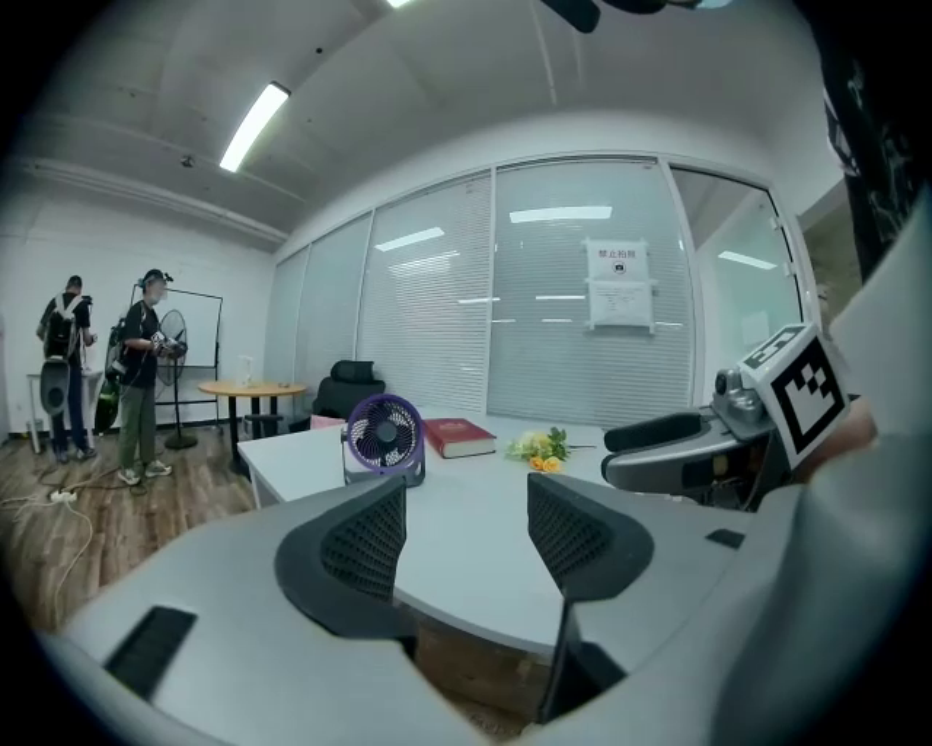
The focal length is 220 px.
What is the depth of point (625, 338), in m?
0.962
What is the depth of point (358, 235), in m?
1.711
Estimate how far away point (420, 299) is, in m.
1.414
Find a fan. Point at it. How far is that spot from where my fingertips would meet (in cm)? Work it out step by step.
Where the fingertips would meet: at (483, 474), depth ~ 11.0 cm
Fan: at (383, 433), depth ~ 39.7 cm
Ahead = object depth - fingertip depth = 39.7 - 11.0 = 28.7 cm
Right of the fingertips ~ -16.9 cm
Down from the fingertips ~ 6.2 cm
Distance = sqrt(ahead**2 + right**2 + down**2) = sqrt(28.7**2 + (-16.9)**2 + 6.2**2) = 33.9 cm
